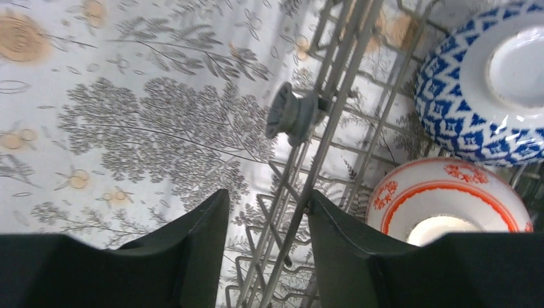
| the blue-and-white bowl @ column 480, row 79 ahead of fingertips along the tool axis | 0.061 m |
